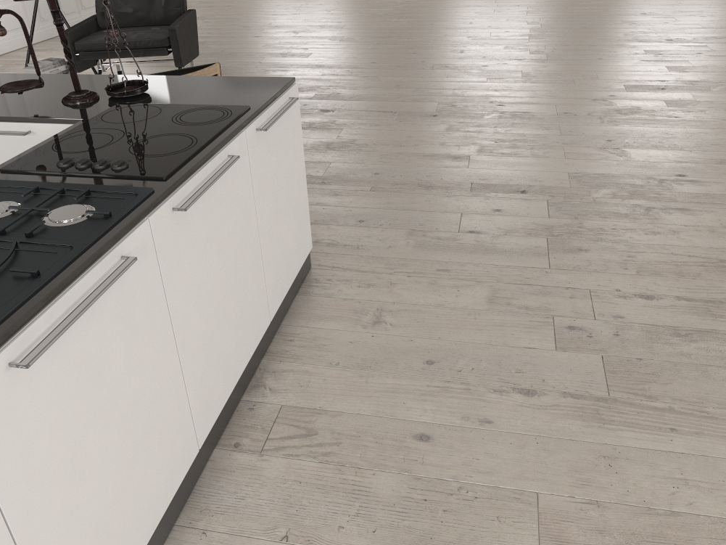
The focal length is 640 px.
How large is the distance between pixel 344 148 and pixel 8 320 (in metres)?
3.29

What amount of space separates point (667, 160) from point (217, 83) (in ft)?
9.18

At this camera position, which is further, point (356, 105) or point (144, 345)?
point (356, 105)

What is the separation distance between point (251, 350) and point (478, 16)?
23.8 feet

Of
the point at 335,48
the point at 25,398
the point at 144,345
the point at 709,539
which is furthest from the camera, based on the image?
the point at 335,48

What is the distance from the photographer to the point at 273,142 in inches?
90.9

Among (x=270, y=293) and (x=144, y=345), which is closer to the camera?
(x=144, y=345)

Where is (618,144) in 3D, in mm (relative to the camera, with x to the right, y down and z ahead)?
(1667, -838, 4129)

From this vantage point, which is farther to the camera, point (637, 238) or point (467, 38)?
point (467, 38)

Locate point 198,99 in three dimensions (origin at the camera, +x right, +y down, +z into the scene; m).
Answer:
(-0.60, -0.63, 2.30)

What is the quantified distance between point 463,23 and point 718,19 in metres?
2.99

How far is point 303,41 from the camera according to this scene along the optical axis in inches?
289

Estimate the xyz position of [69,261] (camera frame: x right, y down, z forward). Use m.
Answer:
(-0.60, -0.02, 1.31)

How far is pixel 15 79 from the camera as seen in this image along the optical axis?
267cm

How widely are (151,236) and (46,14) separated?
7.98 meters

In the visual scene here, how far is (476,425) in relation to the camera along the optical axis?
2102mm

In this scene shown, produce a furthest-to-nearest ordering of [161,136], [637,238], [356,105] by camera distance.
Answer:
[356,105]
[637,238]
[161,136]

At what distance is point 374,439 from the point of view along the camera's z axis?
207cm

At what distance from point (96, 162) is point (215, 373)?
713mm

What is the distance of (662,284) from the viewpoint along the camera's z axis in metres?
2.74

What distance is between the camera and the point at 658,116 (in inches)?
179

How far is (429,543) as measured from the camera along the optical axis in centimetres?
176

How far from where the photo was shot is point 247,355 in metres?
2.24
